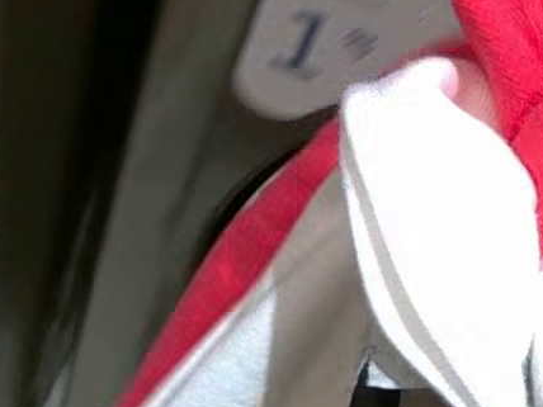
What distance separates the spot at (208, 178) from the camera?
(A) 22.1 cm
(B) 106.4 cm
(C) 233.3 cm
(D) 48.5 cm
(D) 48.5 cm
What distance separates the spot at (171, 260) from the camera?
(A) 125.5 cm
(B) 25.9 cm
(C) 57.1 cm
(D) 276.2 cm
(C) 57.1 cm
What distance separates the spot at (344, 8) from the camera?
(A) 24.6 cm
(B) 36.2 cm
(B) 36.2 cm
What distance separates the spot at (281, 29) from the camera?
(A) 38.2 cm
(B) 8.6 cm
(C) 80.6 cm
(D) 18.1 cm
(A) 38.2 cm
What distance separates the spot at (170, 289) from the camera?
(A) 92.1 cm
(B) 60.3 cm
(B) 60.3 cm
What distance separates the spot at (297, 71) from the camera?
(A) 5.0 cm
(B) 10.0 cm
(C) 40.0 cm
(D) 20.0 cm
(C) 40.0 cm
how far the spot at (297, 71) from the spot at (171, 260)
(A) 11.4 cm
(B) 21.3 cm
(B) 21.3 cm
i need the depth for the spot at (17, 9)
(A) 94.0 cm
(B) 20.5 cm
(C) 9.6 cm
(D) 43.9 cm
(D) 43.9 cm
